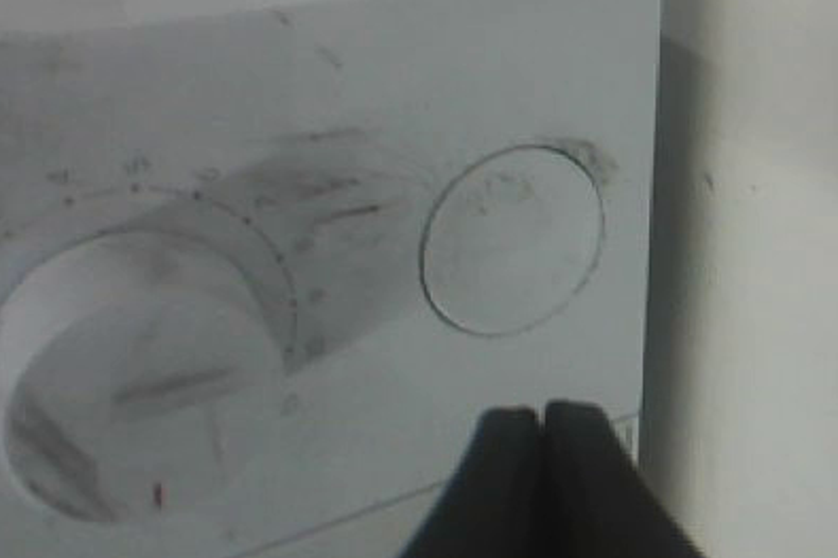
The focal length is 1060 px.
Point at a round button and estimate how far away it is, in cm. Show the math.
Location: (518, 228)
Opposite edges: (440, 313), (583, 170)
Size in pixels = √((583 − 440)² + (313 − 170)²) = 202 px
Physical size ≈ 3.5 cm
Distance from the camera = focal length × physical size ÷ size in pixels = 1060 × 3.5 ÷ 202 = 18.4 cm
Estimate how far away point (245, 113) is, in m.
0.151
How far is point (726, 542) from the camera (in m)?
0.225
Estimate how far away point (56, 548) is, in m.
0.164
